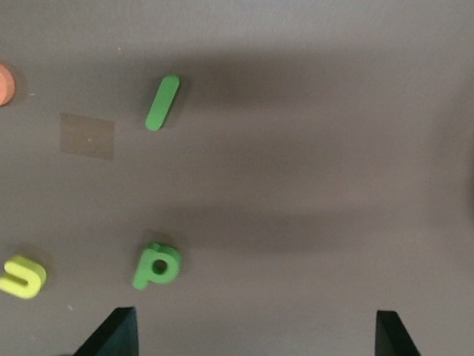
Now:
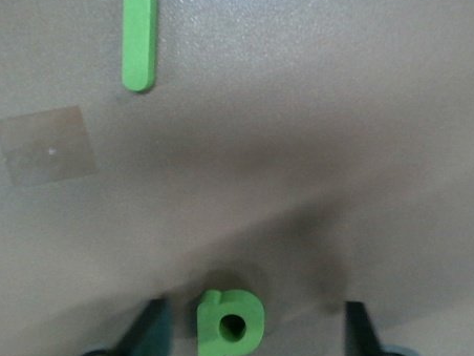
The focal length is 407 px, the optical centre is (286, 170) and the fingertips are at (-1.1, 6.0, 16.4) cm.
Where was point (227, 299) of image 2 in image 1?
[161, 251]
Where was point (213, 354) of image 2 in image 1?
[144, 277]
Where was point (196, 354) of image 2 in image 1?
[134, 275]
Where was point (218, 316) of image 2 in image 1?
[153, 259]
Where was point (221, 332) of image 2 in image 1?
[152, 268]
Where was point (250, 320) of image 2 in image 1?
[171, 265]
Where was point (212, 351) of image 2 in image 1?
[144, 275]
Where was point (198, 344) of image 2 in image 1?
[137, 270]
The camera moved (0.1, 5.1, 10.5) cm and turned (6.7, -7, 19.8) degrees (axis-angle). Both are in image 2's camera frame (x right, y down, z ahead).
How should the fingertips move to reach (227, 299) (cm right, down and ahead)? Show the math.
Same point in image 1: (161, 251)
Lens distortion: small
Corrected for the turn = (161, 251) rotated by (-6.7, 7, -19.8) degrees = (252, 328)
Parallax in y = 328 − 299 = 29 px
Pixels from centre = 328 − 170 = 158 px
Depth = (focal length × move down − pixels from centre × move ahead) / parallax = (407 × 5.1 − 158 × 10.5) / 29 = (2075.7 − 1659) / 29 = 416.7 / 29 = 14.4 cm
Right of the camera = (x − centre x) × depth / focal length = (227 − 286) × 14.4 / 407 = -2.1 cm
Down from the camera = (y − centre y) × depth / focal length = (299 − 170) × 14.4 / 407 = 4.6 cm
Offset = (right, down, depth) − fingertips = (-2.1, 4.6, 14.4) − (-1.1, 6.0, 16.4) = (-1.0, -1.4, -2.0) cm
Would closing now pinch that exact spot? maybe
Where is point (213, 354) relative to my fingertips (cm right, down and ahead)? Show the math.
Same point in image 1: (144, 277)
Lens distortion: small
Corrected for the turn = (144, 277) rotated by (-6.7, 7, -19.8) degrees = (245, 360)
Parallax in x = 245 − 213 = 32 px
Pixels from centre = 245 − 286 = -41 px
Depth = (focal length × move right − pixels from centre × move ahead) / parallax = (407 × 0.1 − (-41) × 10.5) / 32 = (40.7 − (-430.5)) / 32 = 471.2 / 32 = 14.7 cm
Right of the camera = (x − centre x) × depth / focal length = (213 − 286) × 14.7 / 407 = -2.6 cm
Down from the camera = (y − centre y) × depth / focal length = (354 − 170) × 14.7 / 407 = 6.6 cm
Offset = (right, down, depth) − fingertips = (-2.6, 6.6, 14.7) − (-1.1, 6.0, 16.4) = (-1.5, 0.6, -1.7) cm
Would closing now pinch that exact spot? yes
